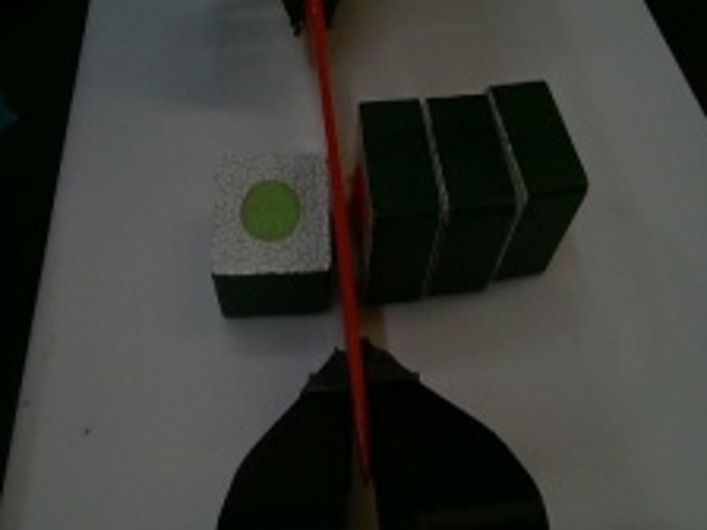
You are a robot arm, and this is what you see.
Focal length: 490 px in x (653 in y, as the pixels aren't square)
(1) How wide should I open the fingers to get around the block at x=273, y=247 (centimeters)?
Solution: About 3.4 cm.
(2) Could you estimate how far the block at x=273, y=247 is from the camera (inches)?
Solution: About 5.7 in.
